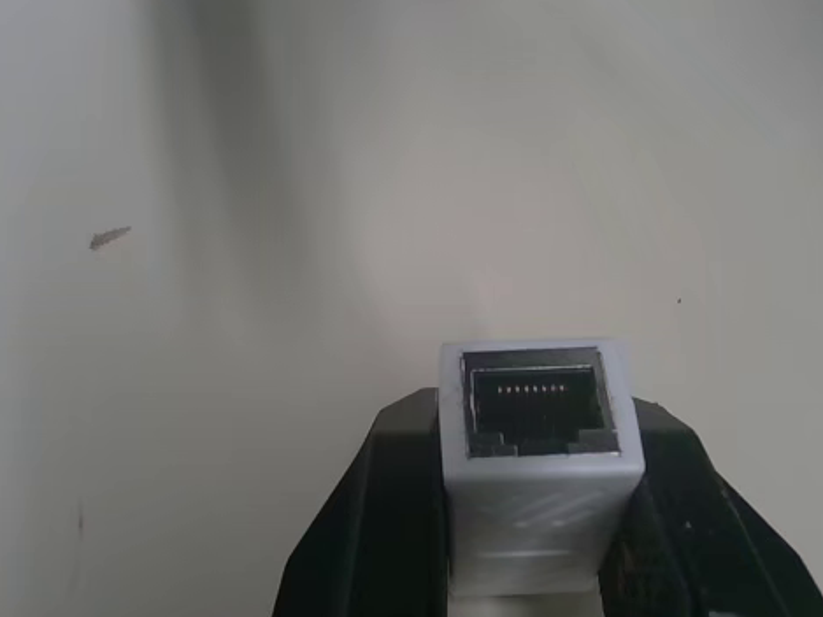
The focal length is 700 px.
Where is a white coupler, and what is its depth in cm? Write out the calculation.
Pixel: (530, 470)
Endpoints: (442, 472), (643, 460)
Apparent span = sqrt((643 - 442)^2 + (472 - 460)^2) = 201 px
Real span ≈ 2.1 cm
Distance = focal length * real span / apparent span = 700 * 2.1 / 201 = 7.3 cm
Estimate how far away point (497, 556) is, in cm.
8.3
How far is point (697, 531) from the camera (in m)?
0.07
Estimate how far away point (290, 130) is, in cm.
13.3
